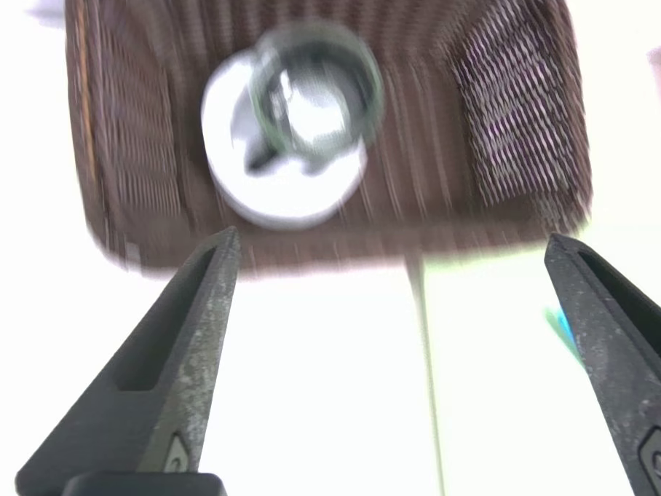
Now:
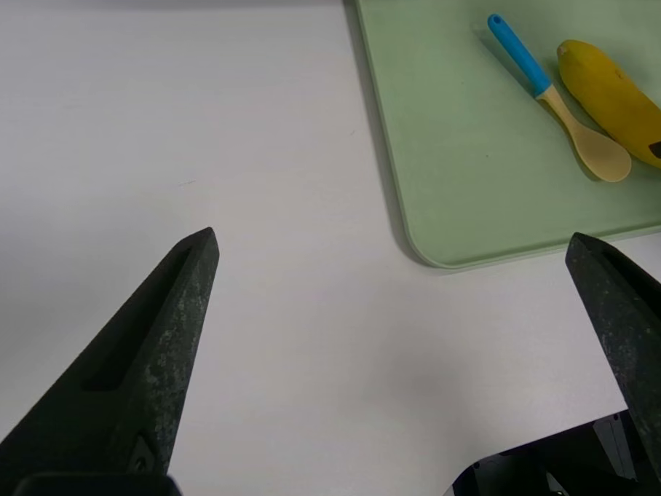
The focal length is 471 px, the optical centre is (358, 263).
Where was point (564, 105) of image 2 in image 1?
hidden
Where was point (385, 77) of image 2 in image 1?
[443, 354]
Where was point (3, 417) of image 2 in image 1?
out of view
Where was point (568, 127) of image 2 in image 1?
hidden
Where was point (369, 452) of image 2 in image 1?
out of view
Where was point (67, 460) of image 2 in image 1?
on the gripper
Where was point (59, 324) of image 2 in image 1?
out of view
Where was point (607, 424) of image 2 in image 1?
out of view
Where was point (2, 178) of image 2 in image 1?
hidden
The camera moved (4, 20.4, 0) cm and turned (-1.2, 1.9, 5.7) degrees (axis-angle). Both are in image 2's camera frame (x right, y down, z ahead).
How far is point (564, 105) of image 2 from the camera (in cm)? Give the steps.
Match in image 1: hidden, so can't triangulate
Depth by eye ≈ 39.9 cm
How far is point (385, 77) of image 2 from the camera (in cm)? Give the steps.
Match in image 1: (443, 354)
Lens distortion: small
With the camera's turn undone = (443, 354) rotated by (1.2, -1.9, -5.7) degrees = (435, 335)
Disparity in y = 335 − 77 = 258 px
Pixels from centre = 335 − 263 = 72 px
Depth = (focal length × move down − pixels from centre × move ahead) / disparity = (471 × 20.4 − 72 × 0) / 258 = (9608.4 − 0) / 258 = 9608.4 / 258 = 37.2 cm
